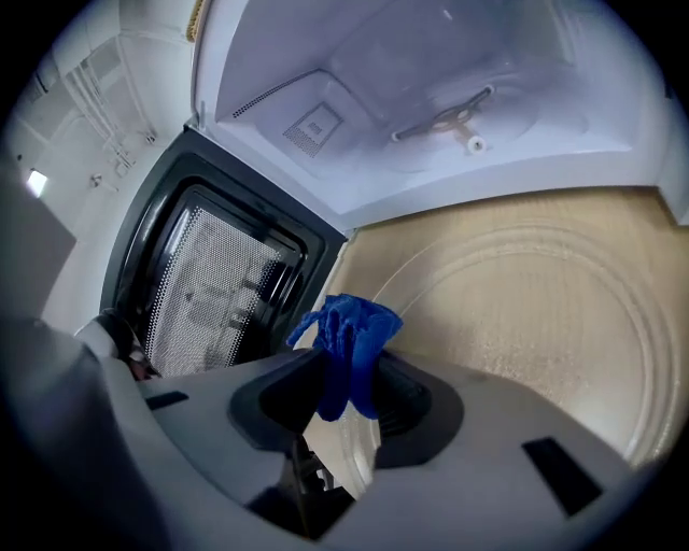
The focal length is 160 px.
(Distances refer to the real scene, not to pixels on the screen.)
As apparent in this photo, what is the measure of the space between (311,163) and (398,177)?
12.5 centimetres

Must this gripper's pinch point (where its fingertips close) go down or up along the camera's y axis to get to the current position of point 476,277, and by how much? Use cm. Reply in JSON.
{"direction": "up", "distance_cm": 4.9}

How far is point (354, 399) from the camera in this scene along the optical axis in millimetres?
87

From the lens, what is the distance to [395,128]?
22.1 centimetres

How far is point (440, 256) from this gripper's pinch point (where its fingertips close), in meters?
0.112

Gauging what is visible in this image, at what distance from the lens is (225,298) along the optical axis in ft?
0.521

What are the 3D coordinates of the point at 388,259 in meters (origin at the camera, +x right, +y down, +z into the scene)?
(0.043, -0.012, 0.173)

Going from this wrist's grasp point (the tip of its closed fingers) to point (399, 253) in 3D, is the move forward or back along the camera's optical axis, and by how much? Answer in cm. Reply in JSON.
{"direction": "forward", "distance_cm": 5.8}

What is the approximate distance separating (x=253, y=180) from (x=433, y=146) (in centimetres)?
20.1

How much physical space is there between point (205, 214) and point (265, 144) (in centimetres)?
9.7

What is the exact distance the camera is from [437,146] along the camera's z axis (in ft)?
0.465

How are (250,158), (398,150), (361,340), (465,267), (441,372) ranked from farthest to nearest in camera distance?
(398,150) → (250,158) → (465,267) → (361,340) → (441,372)

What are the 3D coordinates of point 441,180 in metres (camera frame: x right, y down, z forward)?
(0.074, -0.071, 0.108)

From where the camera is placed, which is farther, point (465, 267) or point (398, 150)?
point (398, 150)

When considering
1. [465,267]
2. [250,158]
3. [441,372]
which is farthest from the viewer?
[250,158]

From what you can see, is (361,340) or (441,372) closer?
(441,372)

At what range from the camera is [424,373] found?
0.061 meters

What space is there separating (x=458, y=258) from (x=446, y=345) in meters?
0.069

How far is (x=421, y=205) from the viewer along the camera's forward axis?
0.140 m

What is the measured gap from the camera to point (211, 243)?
0.143 metres

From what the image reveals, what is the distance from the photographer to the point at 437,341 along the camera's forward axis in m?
0.103

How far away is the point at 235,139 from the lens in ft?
0.386

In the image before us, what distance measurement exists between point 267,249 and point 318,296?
8.7 centimetres

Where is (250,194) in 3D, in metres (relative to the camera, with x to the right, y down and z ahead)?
(-0.101, -0.080, 0.145)

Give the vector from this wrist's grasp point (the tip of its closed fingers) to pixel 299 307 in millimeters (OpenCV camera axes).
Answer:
(-54, -8, 93)

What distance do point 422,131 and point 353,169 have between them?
11.2cm

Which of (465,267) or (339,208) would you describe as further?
(339,208)
